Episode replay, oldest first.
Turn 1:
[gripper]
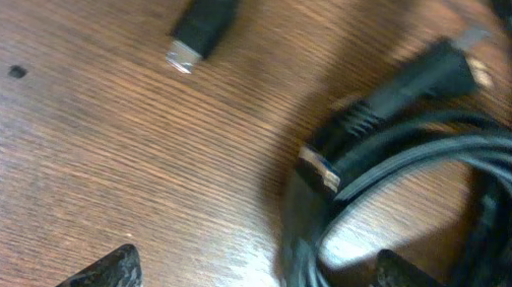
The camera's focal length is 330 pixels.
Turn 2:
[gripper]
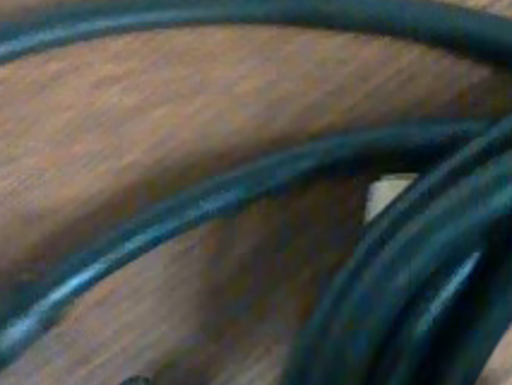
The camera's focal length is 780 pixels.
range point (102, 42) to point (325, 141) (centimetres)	3.8
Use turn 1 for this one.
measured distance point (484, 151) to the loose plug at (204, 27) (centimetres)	12.0
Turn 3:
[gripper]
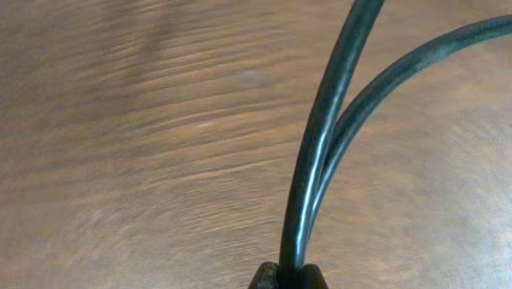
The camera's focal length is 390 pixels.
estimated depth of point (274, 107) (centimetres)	16.2
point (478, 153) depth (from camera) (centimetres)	15.0
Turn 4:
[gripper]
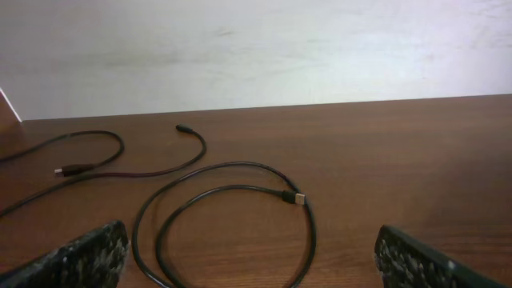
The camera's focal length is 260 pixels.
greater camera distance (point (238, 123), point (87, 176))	point (238, 123)
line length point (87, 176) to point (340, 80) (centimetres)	54.1
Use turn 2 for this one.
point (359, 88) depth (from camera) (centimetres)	10.9
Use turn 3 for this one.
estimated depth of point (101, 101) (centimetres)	17.3
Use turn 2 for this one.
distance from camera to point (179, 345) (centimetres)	11.9
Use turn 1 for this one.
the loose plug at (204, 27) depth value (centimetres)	11.8
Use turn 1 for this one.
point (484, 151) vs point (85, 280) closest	point (85, 280)
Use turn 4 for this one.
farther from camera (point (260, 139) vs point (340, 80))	point (340, 80)
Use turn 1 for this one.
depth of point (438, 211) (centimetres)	15.8
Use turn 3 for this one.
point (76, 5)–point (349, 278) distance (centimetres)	16.2
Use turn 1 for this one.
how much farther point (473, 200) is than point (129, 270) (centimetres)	6.8
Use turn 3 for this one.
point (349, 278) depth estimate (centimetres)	16.2
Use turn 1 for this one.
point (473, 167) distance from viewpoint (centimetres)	15.5
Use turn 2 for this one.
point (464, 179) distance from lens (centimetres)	9.0
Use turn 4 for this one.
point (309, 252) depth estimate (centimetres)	28.1
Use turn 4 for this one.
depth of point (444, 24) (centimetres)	54.2
